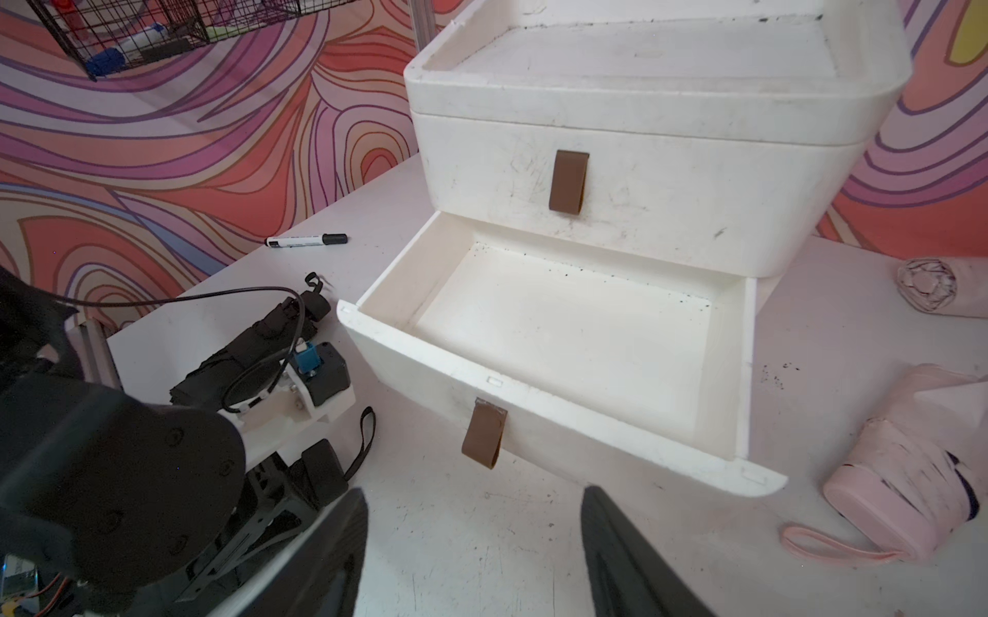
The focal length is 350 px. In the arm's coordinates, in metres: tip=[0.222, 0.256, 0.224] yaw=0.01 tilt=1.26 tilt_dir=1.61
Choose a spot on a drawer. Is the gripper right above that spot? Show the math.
Drawer: pixel (602, 341)
Spot straight below the gripper: (507, 615)
Offset right in the image ≈ 0.090 m
Offset up in the image ≈ 0.152 m
Image right, in the arm's axes = (cos(yaw), sin(yaw)) = (cos(0.01), sin(0.01)) = (1.000, 0.010)
Image up, in the arm's axes = (-sin(yaw), cos(yaw)) = (-0.010, 1.000)
Move = offset right × image right + offset up × image up = 0.090 × (1.000, 0.010) + 0.152 × (-0.010, 1.000) = (0.088, 0.153) m
Target = tip + move = (0.222, 0.256) + (0.088, 0.153) = (0.310, 0.409) m
Distance to move = √(0.088² + 0.153²) = 0.177 m
Lined up (within 0.02 m)? 0.177 ≥ 0.02, so no
